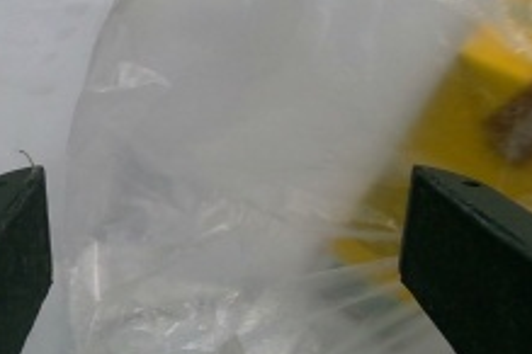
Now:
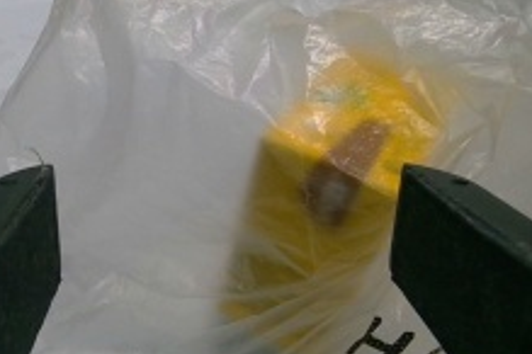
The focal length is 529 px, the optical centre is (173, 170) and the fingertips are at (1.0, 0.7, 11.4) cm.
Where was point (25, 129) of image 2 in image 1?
[148, 30]
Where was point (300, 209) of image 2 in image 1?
[487, 140]
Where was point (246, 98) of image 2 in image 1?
[465, 1]
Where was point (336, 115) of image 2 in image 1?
out of view
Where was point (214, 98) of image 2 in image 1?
[422, 0]
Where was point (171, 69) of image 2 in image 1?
out of view
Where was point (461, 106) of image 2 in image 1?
out of view
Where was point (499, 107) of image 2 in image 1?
out of view
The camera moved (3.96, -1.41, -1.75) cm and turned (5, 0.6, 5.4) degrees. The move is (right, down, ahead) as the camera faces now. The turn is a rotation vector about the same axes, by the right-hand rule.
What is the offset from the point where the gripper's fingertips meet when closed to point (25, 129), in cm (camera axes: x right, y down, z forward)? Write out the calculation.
Same point in image 1: (148, 30)
Lens distortion: small
Corrected for the turn = (148, 30) rotated by (-5, -0.6, -5.4) degrees = (132, 81)
Disparity in x = 132 - 25 = 107 px
Pixels from centre = 132 - 173 = -41 px
Depth = (focal length * move right - pixels from centre * move ahead) / disparity = (529 * 3.96 - (-41) * (-1.75)) / 107 = (2094.84 - 71.75) / 107 = 2023.09 / 107 = 18.9 cm
Right of the camera = (x - centre x) * depth / focal length = (25 - 173) * 18.9 / 529 = -5.3 cm
Down from the camera = (y - centre y) * depth / focal length = (129 - 170) * 18.9 / 529 = -1.5 cm
Offset = (right, down, depth) - fingertips = (-5.3, -1.5, 18.9) - (1.0, 0.7, 11.4) = (-6.3, -2.2, 7.5) cm
Between the fingers? no
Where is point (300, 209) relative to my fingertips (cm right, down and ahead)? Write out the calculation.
Same point in image 1: (487, 140)
Lens distortion: small
Corrected for the turn = (487, 140) rotated by (-5, -0.6, -5.4) degrees = (476, 157)
Disparity in x = 476 - 300 = 176 px
Pixels from centre = 476 - 173 = 303 px
Depth = (focal length * move right - pixels from centre * move ahead) / disparity = (529 * 3.96 - 303 * (-1.75)) / 176 = (2094.84 - (-530.25)) / 176 = 2625.09 / 176 = 14.9 cm
Right of the camera = (x - centre x) * depth / focal length = (300 - 173) * 14.9 / 529 = 3.6 cm
Down from the camera = (y - centre y) * depth / focal length = (209 - 170) * 14.9 / 529 = 1.1 cm
Offset = (right, down, depth) - fingertips = (3.6, 1.1, 14.9) - (1.0, 0.7, 11.4) = (2.6, 0.4, 3.5) cm
Between the fingers? no
